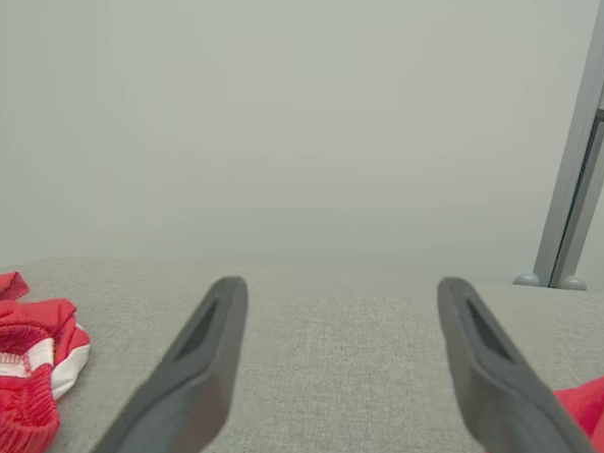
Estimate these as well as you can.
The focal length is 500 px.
- camera to the spot at (380, 64) distance pls
In centimeters, please. Roughly is fine.
- 65 cm
- Which is the more distant of the spot at (481, 7) and the spot at (173, 189)?
- the spot at (173, 189)
- Give me the depth of the spot at (32, 250). In centimeters, please. Roughly is fine.
- 85 cm
- Has the spot at (379, 149) got more than 40 cm of space between it and the camera? Reply YES or NO.
- YES
- How far from the camera would you say the spot at (554, 175) is? In centimeters, please. Roughly is fine.
- 66 cm
- Estimate the real-world distance between the spot at (173, 189) and the spot at (32, 250). In centimeters, please. Roughly is fine.
- 27 cm
- I'd like the distance from the camera to the spot at (219, 116). In centimeters, please. Roughly is fine.
- 71 cm
- Length of the straight line joining the spot at (379, 149) and the spot at (554, 175)? In centimeters, please. Roughly is fine.
- 24 cm
